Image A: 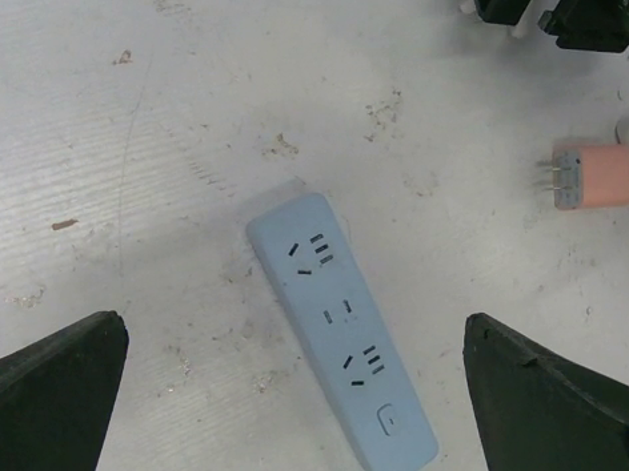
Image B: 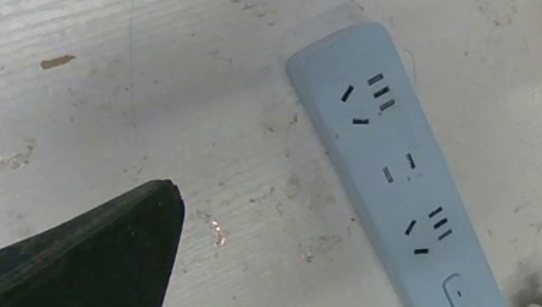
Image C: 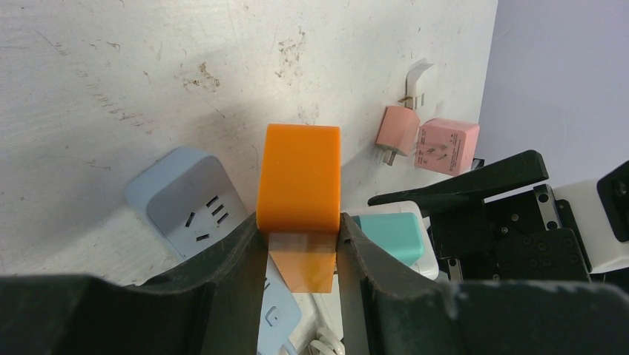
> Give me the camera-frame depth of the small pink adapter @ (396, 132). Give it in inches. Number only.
12.9
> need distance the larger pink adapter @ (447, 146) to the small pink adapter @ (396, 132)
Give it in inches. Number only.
4.4
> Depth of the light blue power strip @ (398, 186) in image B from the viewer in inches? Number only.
11.0
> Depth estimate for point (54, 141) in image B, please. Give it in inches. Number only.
10.7
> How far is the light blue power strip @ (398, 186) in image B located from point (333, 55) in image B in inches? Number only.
2.6
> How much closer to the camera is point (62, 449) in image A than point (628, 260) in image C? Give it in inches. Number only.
3.3
